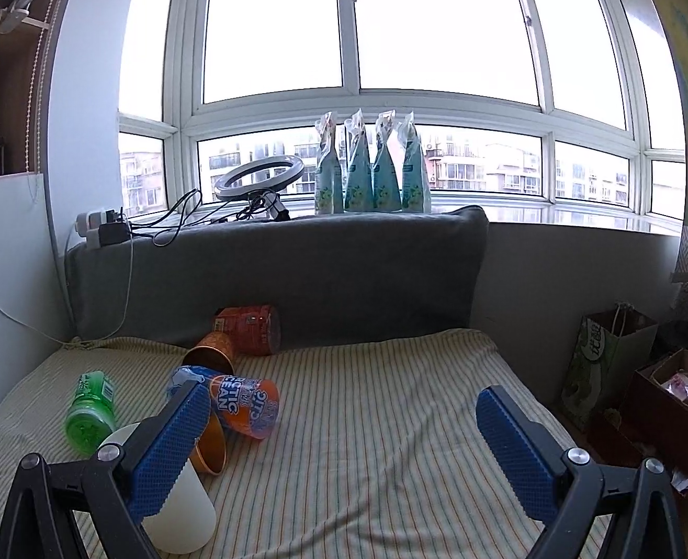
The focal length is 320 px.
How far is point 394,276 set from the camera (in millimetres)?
524

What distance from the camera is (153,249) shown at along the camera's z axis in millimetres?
495

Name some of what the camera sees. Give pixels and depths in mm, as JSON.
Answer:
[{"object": "cup", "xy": [182, 508], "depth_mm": 159}]

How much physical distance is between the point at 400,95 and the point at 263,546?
4.490ft

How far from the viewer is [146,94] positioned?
36.04 inches

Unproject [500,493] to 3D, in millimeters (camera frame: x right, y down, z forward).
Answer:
(136, 181, 206)

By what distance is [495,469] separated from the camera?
23.4 centimetres

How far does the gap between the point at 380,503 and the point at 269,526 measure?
0.094 metres

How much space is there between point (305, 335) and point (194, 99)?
1153 mm

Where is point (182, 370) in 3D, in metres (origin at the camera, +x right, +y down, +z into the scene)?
(-0.187, 0.103, 0.328)

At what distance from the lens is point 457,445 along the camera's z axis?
0.279 m

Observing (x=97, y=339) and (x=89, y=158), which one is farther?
(x=89, y=158)

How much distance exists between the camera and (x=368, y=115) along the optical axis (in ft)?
3.757

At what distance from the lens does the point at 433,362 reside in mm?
426

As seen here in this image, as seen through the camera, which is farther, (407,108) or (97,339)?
(407,108)

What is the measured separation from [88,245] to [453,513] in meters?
0.721

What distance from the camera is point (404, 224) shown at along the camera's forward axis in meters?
0.506

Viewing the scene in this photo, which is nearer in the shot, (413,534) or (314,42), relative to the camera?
(413,534)
